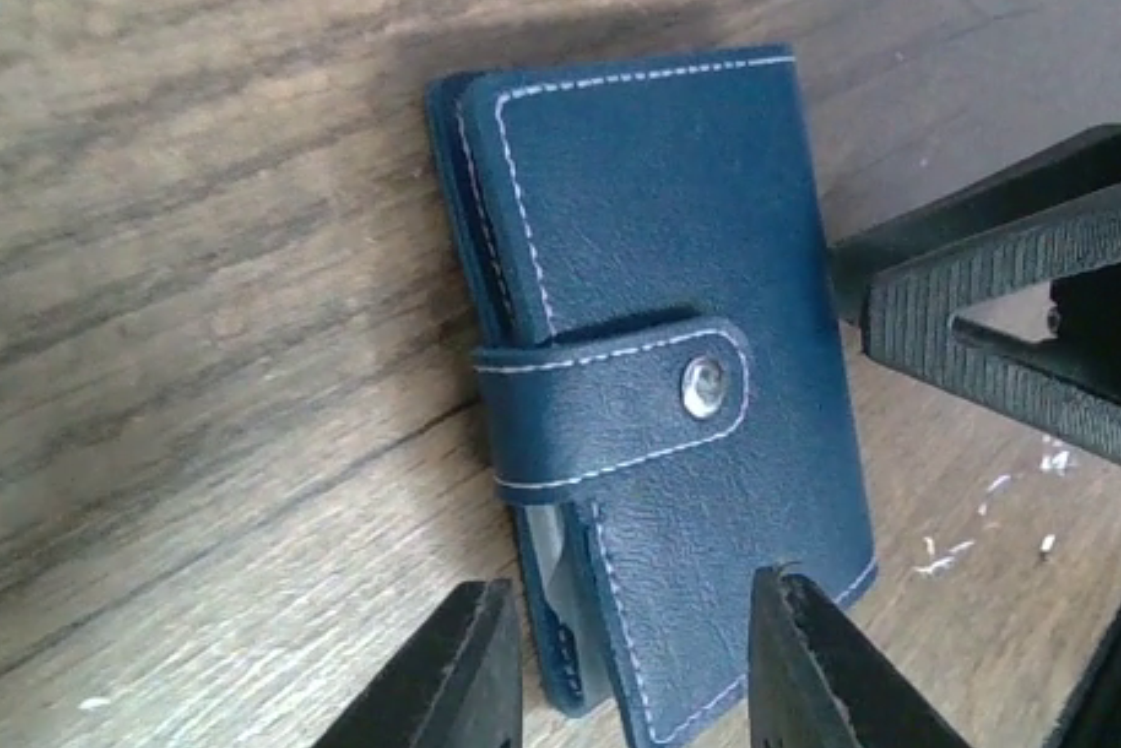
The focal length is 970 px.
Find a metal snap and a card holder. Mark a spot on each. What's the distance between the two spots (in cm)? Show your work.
Metal snap: pixel (705, 386), depth ~ 14.9 cm
Card holder: pixel (629, 202), depth ~ 14.8 cm
Difference across the image ~ 3.1 cm
Depth difference = 14.9 - 14.8 = 0.1 cm
Total distance = sqrt(difference across the image**2 + depth difference**2) = sqrt(3.1**2 + 0.1**2) = 3.1 cm
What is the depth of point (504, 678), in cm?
8.9
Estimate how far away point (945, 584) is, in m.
0.24
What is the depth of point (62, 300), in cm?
11.1
